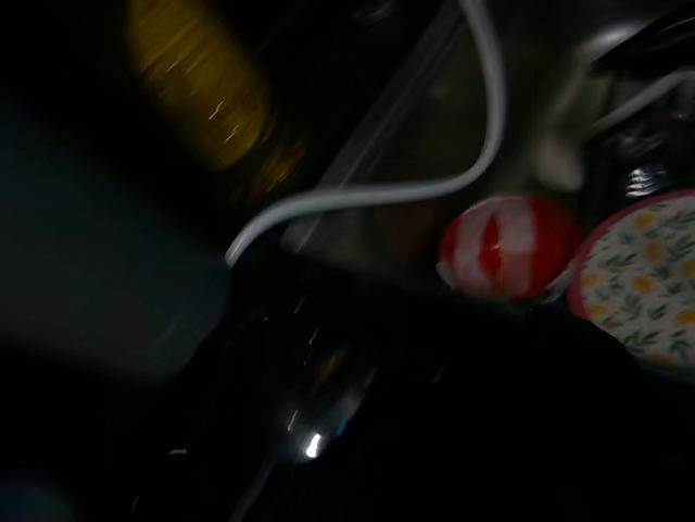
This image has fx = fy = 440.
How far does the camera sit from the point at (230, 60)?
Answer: Looks like 31.3 centimeters.
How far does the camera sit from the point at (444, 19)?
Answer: Looks like 40.2 centimeters.
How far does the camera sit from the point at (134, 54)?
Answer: Looks like 27.7 centimeters.
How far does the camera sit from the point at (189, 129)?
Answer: Looks like 31.2 centimeters.
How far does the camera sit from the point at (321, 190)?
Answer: Looks like 32.5 centimeters.
